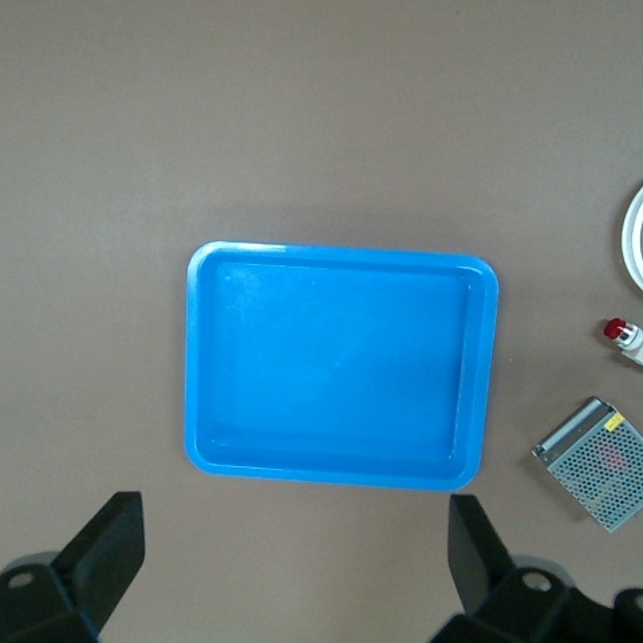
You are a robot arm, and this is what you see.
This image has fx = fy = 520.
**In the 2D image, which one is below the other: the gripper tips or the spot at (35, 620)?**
The spot at (35, 620) appears below the gripper tips in the 2D image.

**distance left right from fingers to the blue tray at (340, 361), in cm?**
I'd say 2.4 centimetres to the right.

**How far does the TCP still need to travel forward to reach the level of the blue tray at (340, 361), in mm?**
About 434 millimetres.

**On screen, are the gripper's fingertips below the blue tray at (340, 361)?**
Yes.

